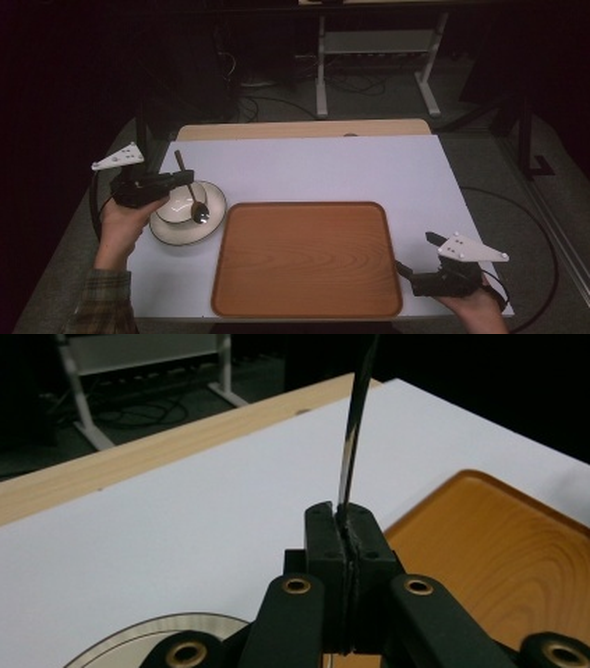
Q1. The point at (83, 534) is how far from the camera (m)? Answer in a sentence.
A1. From the viewpoint of this photo, the point at (83, 534) is 0.32 m away.

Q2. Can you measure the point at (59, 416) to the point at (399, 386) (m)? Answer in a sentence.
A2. Going straight from the point at (59, 416) to the point at (399, 386) covers 1.55 m.

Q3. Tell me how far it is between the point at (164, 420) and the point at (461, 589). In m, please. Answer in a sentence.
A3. The point at (461, 589) lies at a distance from the point at (164, 420) of about 1.62 m.

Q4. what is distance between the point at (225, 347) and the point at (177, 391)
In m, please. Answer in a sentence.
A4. The 3D distance between the point at (225, 347) and the point at (177, 391) comes to 0.36 m.

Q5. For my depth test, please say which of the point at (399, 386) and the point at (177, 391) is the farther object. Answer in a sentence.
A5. In this photo, of the point at (399, 386) and the point at (177, 391), the more distant one is the point at (177, 391).

